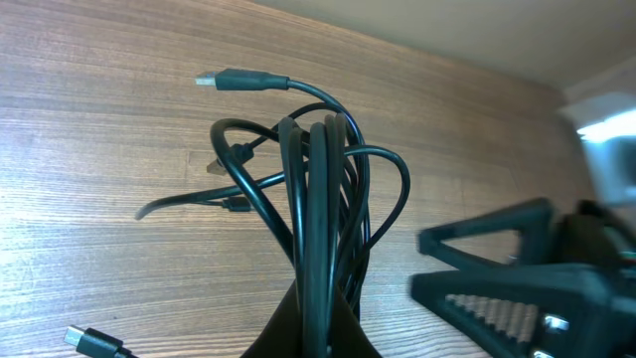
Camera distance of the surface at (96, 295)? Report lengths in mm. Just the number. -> 336
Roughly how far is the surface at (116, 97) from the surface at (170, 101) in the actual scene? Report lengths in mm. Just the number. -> 63
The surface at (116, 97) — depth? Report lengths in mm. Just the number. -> 405
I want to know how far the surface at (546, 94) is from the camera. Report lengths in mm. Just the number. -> 840
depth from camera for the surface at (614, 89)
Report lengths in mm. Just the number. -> 796
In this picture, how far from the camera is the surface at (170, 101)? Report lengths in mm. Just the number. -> 431
